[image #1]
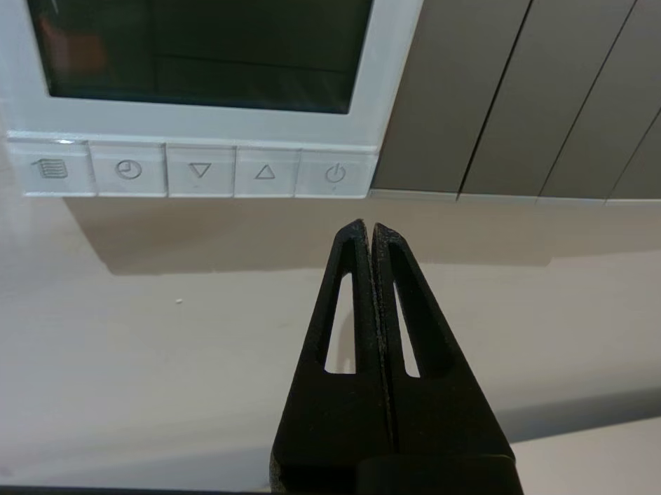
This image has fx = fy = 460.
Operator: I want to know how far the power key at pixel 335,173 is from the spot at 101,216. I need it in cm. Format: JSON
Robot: {"value_cm": 7.1}
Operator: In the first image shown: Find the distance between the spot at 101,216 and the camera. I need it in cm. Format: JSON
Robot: {"value_cm": 13.5}
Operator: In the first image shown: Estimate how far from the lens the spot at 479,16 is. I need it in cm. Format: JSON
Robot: {"value_cm": 10.7}
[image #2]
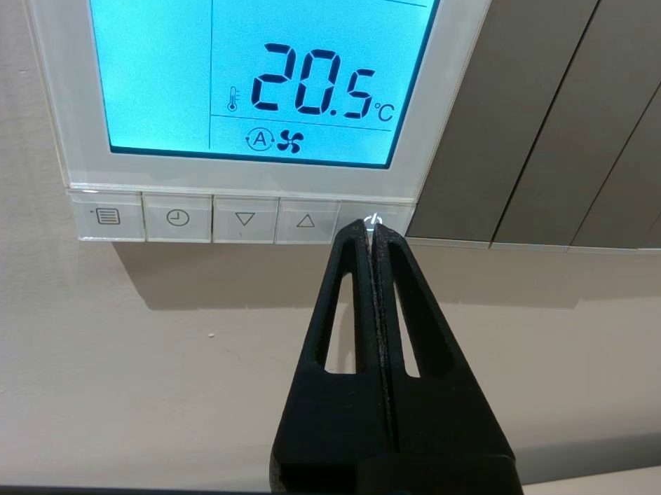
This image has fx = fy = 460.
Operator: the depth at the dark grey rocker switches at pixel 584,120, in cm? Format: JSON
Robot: {"value_cm": 12.2}
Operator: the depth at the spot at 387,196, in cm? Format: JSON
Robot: {"value_cm": 12.3}
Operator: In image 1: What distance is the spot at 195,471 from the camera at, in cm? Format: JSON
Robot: {"value_cm": 25.5}
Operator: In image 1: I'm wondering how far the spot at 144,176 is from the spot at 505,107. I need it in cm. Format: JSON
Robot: {"value_cm": 9.7}
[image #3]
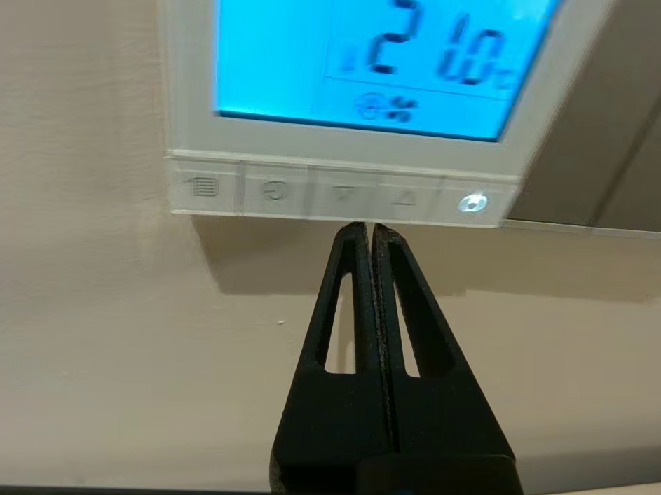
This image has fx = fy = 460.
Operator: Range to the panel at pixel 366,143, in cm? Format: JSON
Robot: {"value_cm": 10.6}
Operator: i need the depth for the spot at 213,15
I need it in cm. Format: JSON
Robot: {"value_cm": 8.5}
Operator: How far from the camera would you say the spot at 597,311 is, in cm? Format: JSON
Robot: {"value_cm": 18.9}
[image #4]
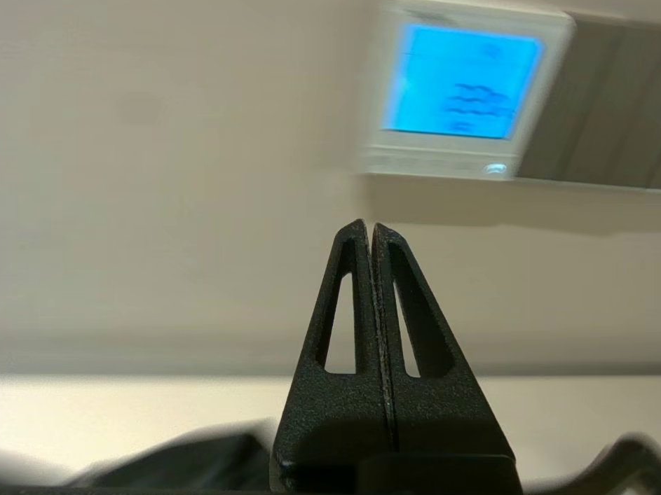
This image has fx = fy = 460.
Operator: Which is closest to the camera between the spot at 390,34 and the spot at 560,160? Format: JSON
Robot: {"value": "spot at 390,34"}
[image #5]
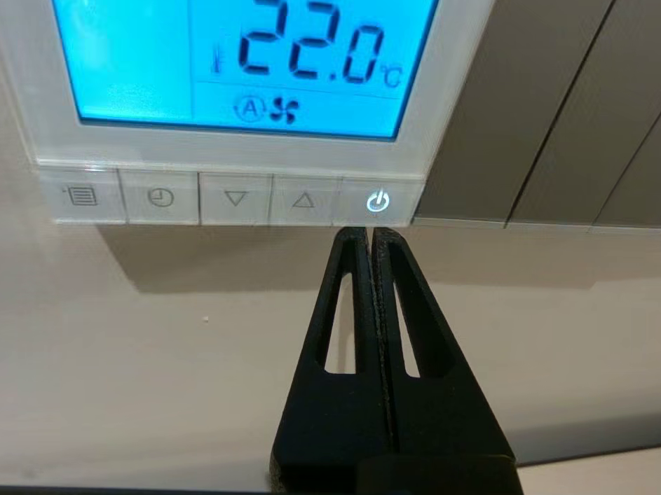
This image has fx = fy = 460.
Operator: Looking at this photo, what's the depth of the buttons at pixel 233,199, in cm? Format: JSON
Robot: {"value_cm": 10.8}
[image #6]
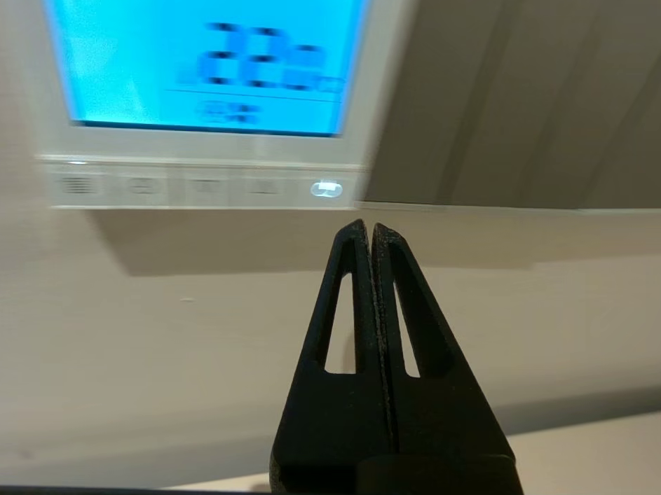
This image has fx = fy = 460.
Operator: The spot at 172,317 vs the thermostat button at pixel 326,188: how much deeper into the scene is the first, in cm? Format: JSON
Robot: {"value_cm": 4.7}
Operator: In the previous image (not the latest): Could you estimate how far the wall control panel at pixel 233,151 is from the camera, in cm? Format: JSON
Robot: {"value_cm": 10.0}
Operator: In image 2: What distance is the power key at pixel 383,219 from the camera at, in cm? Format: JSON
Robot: {"value_cm": 12.7}
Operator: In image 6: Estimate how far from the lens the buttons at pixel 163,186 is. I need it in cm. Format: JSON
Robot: {"value_cm": 12.8}
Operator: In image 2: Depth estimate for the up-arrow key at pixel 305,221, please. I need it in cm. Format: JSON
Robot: {"value_cm": 12.3}
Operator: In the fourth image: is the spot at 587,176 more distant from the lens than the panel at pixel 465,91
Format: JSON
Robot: {"value": true}
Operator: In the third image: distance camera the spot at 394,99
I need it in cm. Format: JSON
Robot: {"value_cm": 10.1}
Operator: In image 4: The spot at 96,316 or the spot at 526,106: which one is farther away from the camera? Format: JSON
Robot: {"value": "spot at 96,316"}
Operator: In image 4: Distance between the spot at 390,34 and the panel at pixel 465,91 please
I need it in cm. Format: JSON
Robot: {"value_cm": 4.8}
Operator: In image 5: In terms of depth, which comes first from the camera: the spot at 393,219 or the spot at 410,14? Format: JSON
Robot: {"value": "spot at 410,14"}
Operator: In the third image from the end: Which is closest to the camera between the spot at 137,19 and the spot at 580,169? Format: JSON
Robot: {"value": "spot at 137,19"}
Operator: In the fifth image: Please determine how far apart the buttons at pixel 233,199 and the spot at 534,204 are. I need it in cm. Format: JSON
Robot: {"value_cm": 8.3}
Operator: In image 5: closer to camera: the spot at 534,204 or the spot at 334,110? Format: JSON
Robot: {"value": "spot at 334,110"}
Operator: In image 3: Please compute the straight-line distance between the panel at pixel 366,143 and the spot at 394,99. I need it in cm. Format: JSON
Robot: {"value_cm": 1.2}
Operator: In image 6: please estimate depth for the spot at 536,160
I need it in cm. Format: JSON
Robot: {"value_cm": 15.2}
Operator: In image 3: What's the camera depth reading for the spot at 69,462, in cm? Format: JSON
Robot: {"value_cm": 20.1}
